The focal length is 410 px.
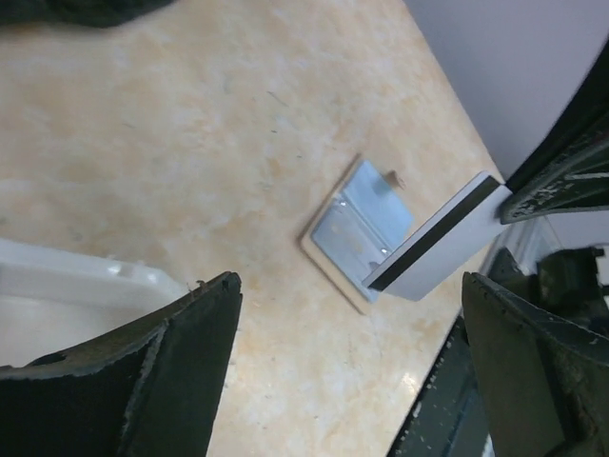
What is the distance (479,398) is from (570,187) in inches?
14.72

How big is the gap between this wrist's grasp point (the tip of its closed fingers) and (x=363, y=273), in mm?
269

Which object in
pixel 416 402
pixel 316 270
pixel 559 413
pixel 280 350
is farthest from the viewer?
pixel 416 402

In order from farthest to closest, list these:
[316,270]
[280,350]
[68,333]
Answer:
[316,270] → [280,350] → [68,333]

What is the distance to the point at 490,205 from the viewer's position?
0.19 m

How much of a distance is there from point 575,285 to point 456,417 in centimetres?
20.4

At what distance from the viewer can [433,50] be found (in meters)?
0.70

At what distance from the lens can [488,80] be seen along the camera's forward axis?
679mm

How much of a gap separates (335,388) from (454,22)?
0.61 m

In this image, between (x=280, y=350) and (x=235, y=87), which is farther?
(x=235, y=87)

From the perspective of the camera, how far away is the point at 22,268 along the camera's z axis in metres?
0.20

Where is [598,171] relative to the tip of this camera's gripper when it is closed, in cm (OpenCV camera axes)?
(12.3, -4.6, 3.2)

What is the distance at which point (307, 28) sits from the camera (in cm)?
47.7

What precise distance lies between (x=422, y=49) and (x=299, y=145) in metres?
0.35

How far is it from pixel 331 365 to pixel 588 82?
11.49 inches

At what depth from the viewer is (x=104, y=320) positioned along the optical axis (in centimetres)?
27.2

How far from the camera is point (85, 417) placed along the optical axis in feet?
0.21

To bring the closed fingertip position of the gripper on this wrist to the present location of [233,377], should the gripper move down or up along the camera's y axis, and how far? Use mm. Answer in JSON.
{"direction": "down", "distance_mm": 92}

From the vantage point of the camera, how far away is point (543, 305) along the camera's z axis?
468 mm

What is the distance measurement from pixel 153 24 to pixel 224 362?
0.32 meters

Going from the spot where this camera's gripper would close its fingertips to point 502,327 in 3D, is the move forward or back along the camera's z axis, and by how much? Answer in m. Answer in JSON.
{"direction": "back", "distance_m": 0.046}

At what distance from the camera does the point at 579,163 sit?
0.585ft

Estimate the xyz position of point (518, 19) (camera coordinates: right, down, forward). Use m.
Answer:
(0.335, -0.328, 0.607)

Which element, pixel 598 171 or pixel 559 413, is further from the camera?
pixel 598 171

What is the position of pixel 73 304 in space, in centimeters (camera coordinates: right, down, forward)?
(-13.9, 4.6, 26.4)

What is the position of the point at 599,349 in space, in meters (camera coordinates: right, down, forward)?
(0.058, 0.024, 0.074)
